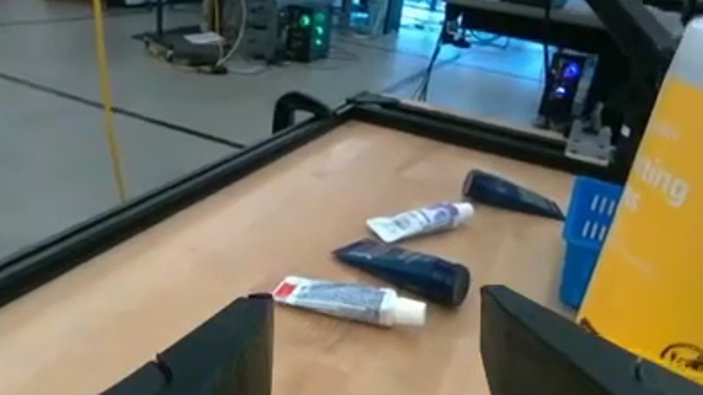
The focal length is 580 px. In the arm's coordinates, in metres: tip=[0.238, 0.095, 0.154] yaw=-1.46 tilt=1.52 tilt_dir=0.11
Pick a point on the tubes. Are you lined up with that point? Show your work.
Tubes: at (351, 301)
Going straight down, the gripper lands: below the image
Error right in the image ≈ 0.025 m
Error up in the image ≈ 0.230 m
Image right, in the arm's axes = (cos(yaw), sin(yaw)) = (cos(-1.46), sin(-1.46)) = (0.111, -0.994)
Image up, in the arm's axes = (-sin(yaw), cos(yaw)) = (0.994, 0.111)
Move = error right × image right + error up × image up = 0.025 × (0.111, -0.994) + 0.230 × (0.994, 0.111) = (0.231, 0.001) m
New position = tip + move = (0.238, 0.095) + (0.231, 0.001) = (0.469, 0.096) m
Length of the move = √(0.231² + 0.001²) = 0.231 m
Lined up (within 0.02 m)? 0.231 ≥ 0.02, so no
